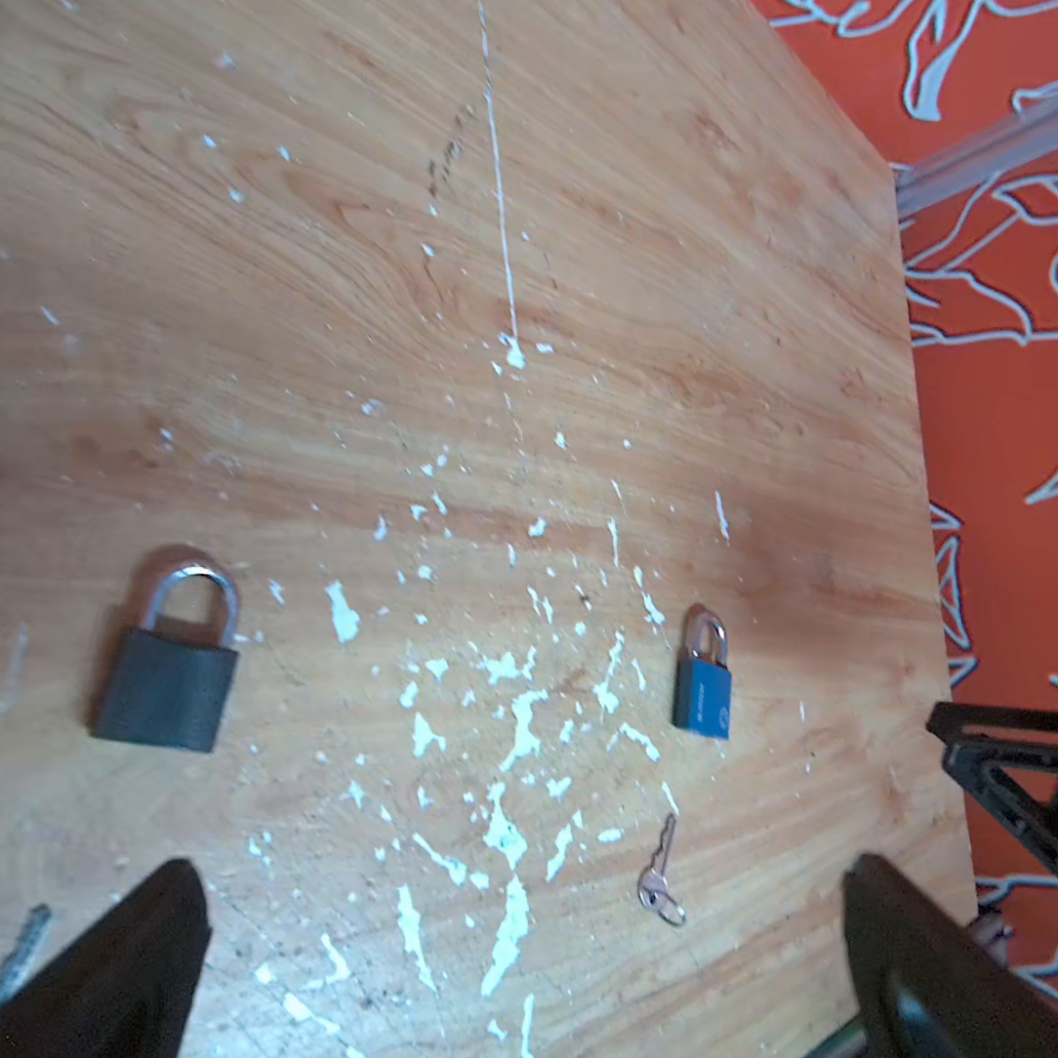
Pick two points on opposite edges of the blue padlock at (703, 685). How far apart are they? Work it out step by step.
Actual span: about 6.5 cm
Endpoints: (700, 734), (710, 612)
Span in the image = sqrt((710 - 700)^2 + (734 - 612)^2) = 122 px
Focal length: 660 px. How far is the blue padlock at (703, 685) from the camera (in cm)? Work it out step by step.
Depth = focal length * actual span / span in the image = 660 * 6.5 / 122 = 35.2 cm
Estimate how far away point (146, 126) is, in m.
0.21
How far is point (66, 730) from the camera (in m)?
0.18
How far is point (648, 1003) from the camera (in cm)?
30.8
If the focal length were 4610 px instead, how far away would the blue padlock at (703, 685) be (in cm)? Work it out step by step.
Depth = focal length * actual span / span in the image = 4610 * 6.5 / 122 = 245.6 cm
